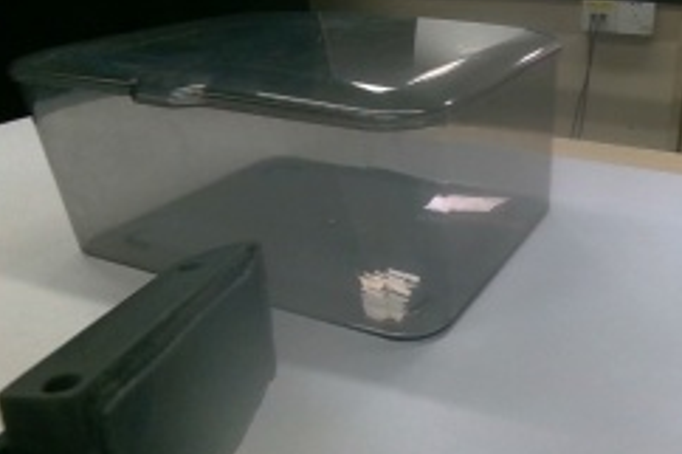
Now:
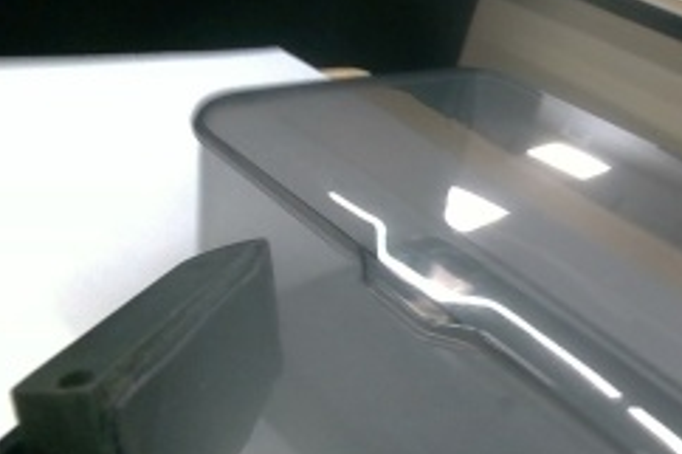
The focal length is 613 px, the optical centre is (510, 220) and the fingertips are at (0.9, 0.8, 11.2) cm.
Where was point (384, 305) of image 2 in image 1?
[154, 108]
